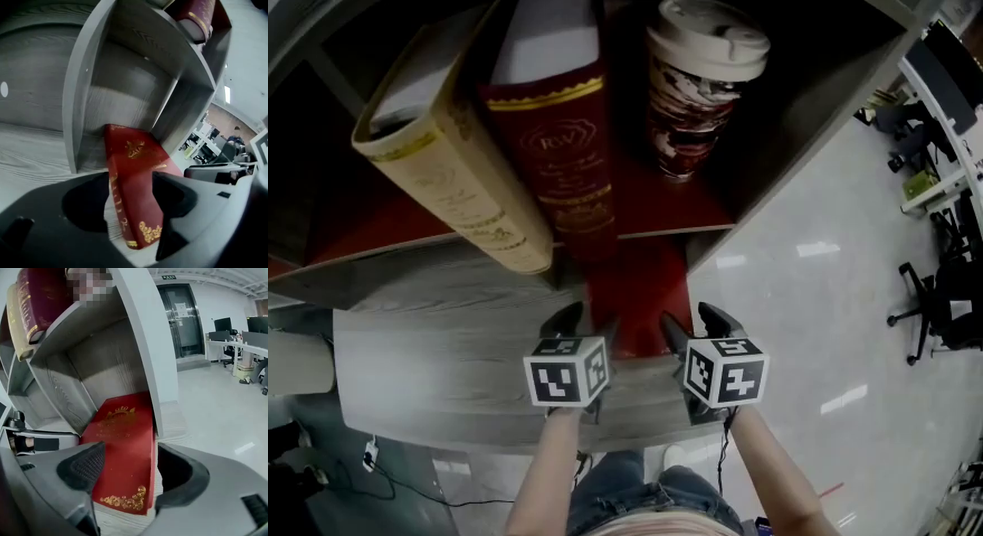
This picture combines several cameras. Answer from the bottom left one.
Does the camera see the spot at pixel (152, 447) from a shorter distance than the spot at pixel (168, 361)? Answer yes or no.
yes
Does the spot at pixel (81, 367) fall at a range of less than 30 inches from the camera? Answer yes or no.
yes
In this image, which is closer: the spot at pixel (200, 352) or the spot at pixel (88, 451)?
the spot at pixel (88, 451)
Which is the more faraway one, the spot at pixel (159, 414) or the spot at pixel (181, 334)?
the spot at pixel (181, 334)
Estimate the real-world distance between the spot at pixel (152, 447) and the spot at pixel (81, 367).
12.2 inches
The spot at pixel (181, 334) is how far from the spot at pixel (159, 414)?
119.2 inches
